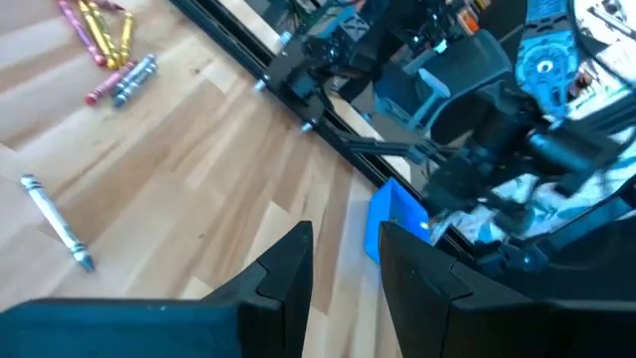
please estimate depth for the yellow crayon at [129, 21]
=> ~40.4 cm
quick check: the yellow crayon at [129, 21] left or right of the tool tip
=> left
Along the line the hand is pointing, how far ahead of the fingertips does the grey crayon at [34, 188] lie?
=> ~13.9 cm
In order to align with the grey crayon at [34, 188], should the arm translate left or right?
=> left
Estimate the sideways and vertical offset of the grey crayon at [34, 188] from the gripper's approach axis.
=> left 23.8 cm, down 3.6 cm
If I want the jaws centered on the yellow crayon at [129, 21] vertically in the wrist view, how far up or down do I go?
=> up 10.9 cm
